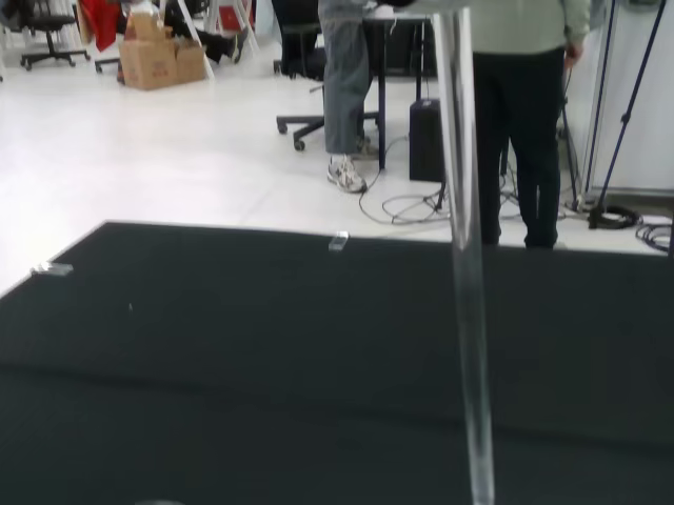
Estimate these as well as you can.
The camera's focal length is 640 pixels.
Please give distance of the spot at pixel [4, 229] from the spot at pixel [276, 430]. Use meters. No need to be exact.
2.75 m
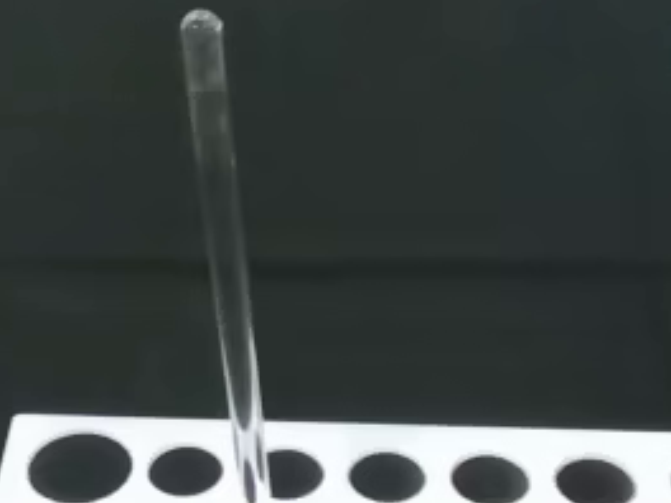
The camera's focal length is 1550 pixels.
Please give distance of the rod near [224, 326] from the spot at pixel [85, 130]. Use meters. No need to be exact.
0.39 m
